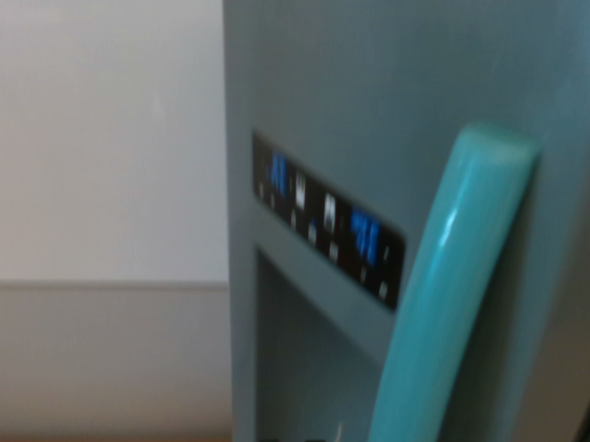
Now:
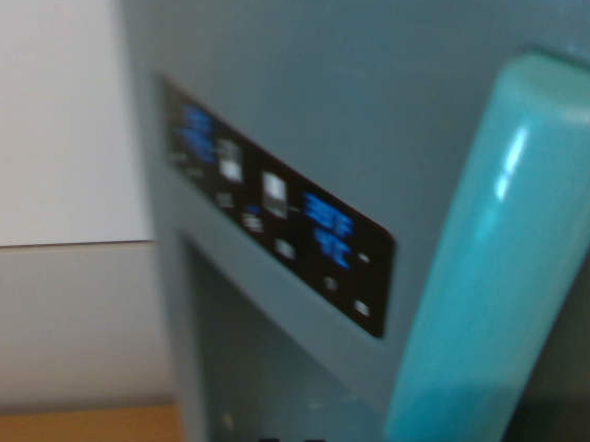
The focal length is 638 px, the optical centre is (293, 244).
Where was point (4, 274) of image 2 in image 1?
[62, 310]
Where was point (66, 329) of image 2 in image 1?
[109, 364]
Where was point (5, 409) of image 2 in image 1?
[44, 439]
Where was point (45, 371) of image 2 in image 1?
[85, 403]
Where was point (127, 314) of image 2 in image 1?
[164, 352]
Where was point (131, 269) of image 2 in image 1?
[172, 311]
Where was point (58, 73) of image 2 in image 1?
[131, 139]
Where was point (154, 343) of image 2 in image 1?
[185, 381]
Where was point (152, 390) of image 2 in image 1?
[179, 428]
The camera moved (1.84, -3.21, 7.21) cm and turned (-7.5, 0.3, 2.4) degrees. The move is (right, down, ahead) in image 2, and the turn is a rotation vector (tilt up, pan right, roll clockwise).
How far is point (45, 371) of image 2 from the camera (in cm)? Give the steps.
In image 1: (85, 403)
Lens distortion: small
Corrected for the turn = (85, 403) rotated by (7.5, -0.3, -2.4) degrees = (91, 325)
Shift in x = 91 - 45 = 46 px
Pixels from centre = 91 - 293 = -202 px
Depth = (focal length * move right - pixels from centre * move ahead) / shift = (638 * 1.84 - (-202) * 7.21) / 46 = (1173.92 - (-1456.42)) / 46 = 2630.34 / 46 = 57.2 cm
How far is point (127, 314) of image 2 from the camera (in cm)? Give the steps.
In image 1: (164, 352)
Lens distortion: small
Corrected for the turn = (164, 352) rotated by (7.5, -0.3, -2.4) degrees = (165, 273)
Shift in y = 273 - 314 = -41 px
Pixels from centre = 273 - 244 = 29 px
Depth = (focal length * move down - pixels from centre * move ahead) / shift = (638 * (-3.21) - 29 * 7.21) / (-41) = (-2047.98 - 209.09) / (-41) = -2257.07 / (-41) = 55.1 cm
